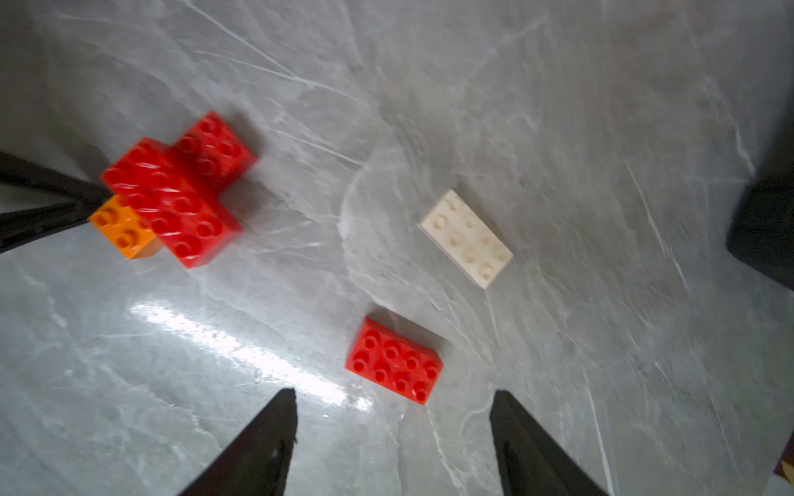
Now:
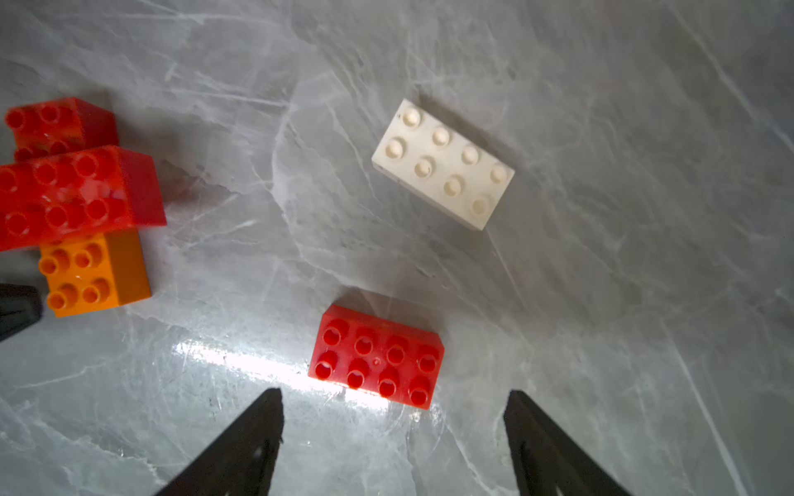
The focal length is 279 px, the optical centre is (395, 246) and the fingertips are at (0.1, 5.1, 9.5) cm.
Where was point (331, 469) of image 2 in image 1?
[338, 439]
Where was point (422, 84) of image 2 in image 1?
[461, 175]
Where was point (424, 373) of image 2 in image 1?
[428, 380]
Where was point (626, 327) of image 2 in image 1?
[561, 370]
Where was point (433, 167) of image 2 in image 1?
[462, 240]
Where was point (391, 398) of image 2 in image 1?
[402, 393]
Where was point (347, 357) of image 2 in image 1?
[375, 359]
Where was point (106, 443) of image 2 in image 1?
[161, 393]
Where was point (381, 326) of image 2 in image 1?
[402, 341]
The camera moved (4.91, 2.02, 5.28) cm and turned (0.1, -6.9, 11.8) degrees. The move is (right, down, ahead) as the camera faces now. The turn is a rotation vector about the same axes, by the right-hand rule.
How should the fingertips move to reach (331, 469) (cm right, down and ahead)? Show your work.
In image 1: (338, 439)
Lens distortion: small
Corrected for the turn = (338, 439) rotated by (-0.1, 6.9, -11.8) degrees = (412, 442)
Disparity in x = 412 - 331 = 81 px
Pixels from centre = 412 - 395 = 17 px
Depth = (focal length × move right - pixels from centre × move ahead) / disparity = (279 × 4.91 - 17 × 5.28) / 81 = (1369.89 - 89.76) / 81 = 1280.13 / 81 = 15.8 cm
Right of the camera ≈ -3.6 cm
Down from the camera ≈ 11.8 cm
Offset = (right, down, depth) - fingertips = (-3.6, 11.8, 15.8) - (0.1, 5.1, 9.5) = (-3.7, 6.7, 6.3) cm
Between the fingers? no
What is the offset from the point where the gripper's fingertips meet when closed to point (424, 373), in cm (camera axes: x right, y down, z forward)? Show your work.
In image 1: (428, 380)
Lens distortion: small
Corrected for the turn = (428, 380) rotated by (-0.1, 6.9, -11.8) degrees = (490, 371)
Disparity in x = 490 - 424 = 66 px
Pixels from centre = 490 - 395 = 95 px
Depth = (focal length × move right - pixels from centre × move ahead) / disparity = (279 × 4.91 - 95 × 5.28) / 66 = (1369.89 - 501.6) / 66 = 868.29 / 66 = 13.2 cm
Right of the camera ≈ 1.4 cm
Down from the camera ≈ 5.6 cm
Offset = (right, down, depth) - fingertips = (1.4, 5.6, 13.2) - (0.1, 5.1, 9.5) = (1.3, 0.5, 3.7) cm
Between the fingers? no
